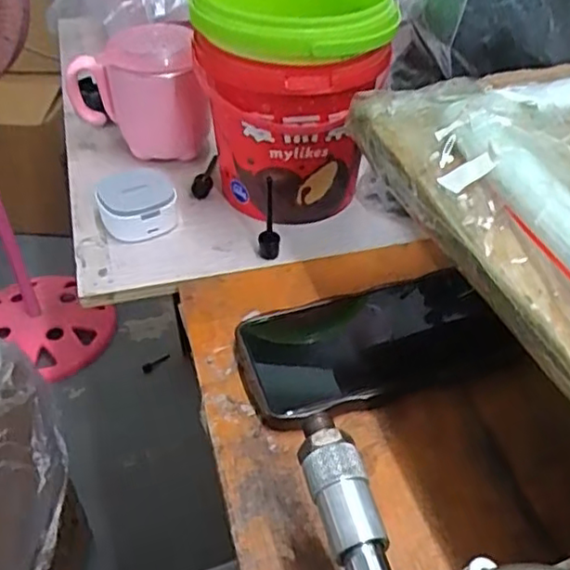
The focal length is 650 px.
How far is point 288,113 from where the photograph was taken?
417 millimetres

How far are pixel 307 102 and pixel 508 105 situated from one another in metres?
0.140

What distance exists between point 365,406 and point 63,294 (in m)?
1.167

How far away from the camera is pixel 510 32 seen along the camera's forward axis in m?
0.388

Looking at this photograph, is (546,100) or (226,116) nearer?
(546,100)

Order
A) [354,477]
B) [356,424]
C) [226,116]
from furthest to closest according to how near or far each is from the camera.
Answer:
[226,116] > [356,424] > [354,477]

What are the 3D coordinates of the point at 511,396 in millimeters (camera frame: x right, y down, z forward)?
(128, 63, 360)

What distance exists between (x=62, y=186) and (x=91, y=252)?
0.922 metres

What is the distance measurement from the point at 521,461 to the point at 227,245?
0.245m

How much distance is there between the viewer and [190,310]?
1.376ft

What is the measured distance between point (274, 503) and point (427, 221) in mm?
156

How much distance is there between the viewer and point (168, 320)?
139.5 centimetres

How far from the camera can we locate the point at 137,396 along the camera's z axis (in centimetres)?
126.3

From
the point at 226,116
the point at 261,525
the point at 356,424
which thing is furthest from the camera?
the point at 226,116

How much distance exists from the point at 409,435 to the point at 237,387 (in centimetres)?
10.1

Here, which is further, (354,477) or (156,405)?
(156,405)

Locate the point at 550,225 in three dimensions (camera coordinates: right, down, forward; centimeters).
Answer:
(10.2, -2.3, 24.6)

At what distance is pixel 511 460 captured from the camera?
33.8 cm

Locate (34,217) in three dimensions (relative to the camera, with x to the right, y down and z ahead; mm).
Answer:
(-559, -150, 1469)

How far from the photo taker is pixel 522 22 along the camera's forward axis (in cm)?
38.9

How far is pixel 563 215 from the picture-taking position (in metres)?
0.248

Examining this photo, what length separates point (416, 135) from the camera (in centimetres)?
31.3

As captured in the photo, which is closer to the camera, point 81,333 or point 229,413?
point 229,413
